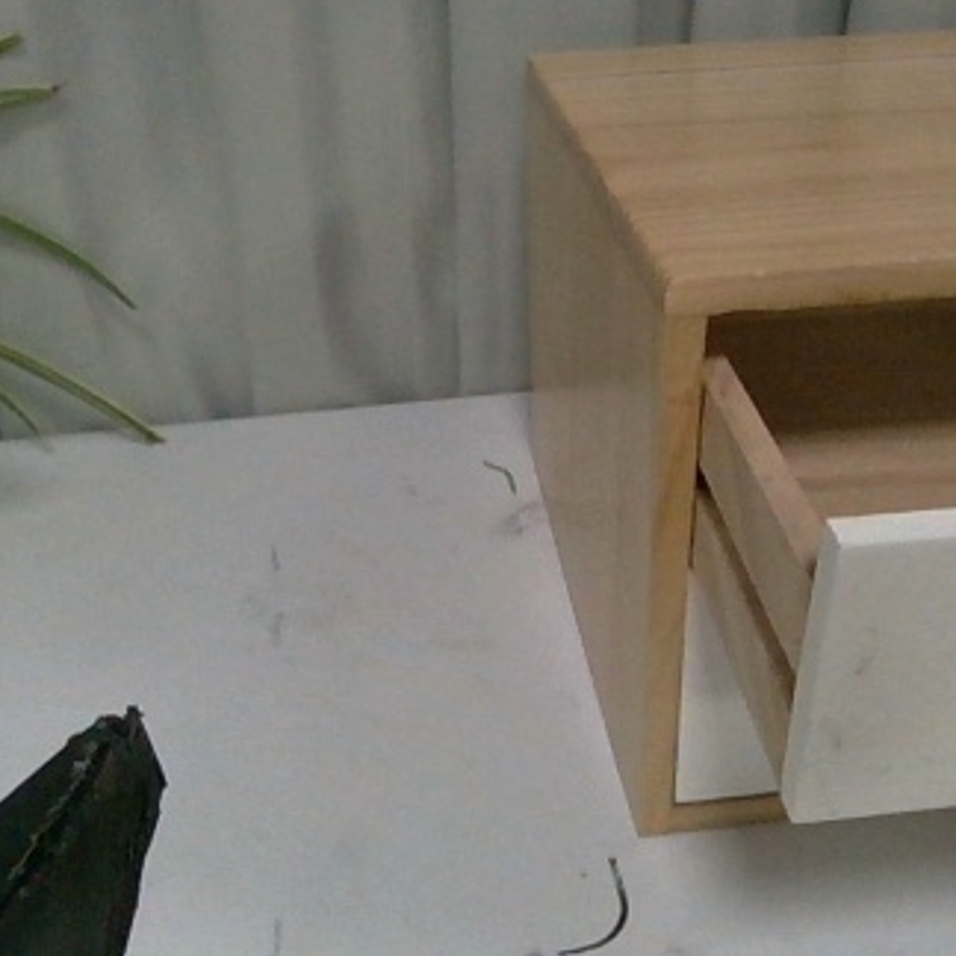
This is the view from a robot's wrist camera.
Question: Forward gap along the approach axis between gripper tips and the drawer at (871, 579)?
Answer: 9.8 cm

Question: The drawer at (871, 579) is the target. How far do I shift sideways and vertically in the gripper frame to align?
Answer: 6.2 cm to the right and 6.0 cm down

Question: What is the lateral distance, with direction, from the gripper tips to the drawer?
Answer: 6.2 cm to the right

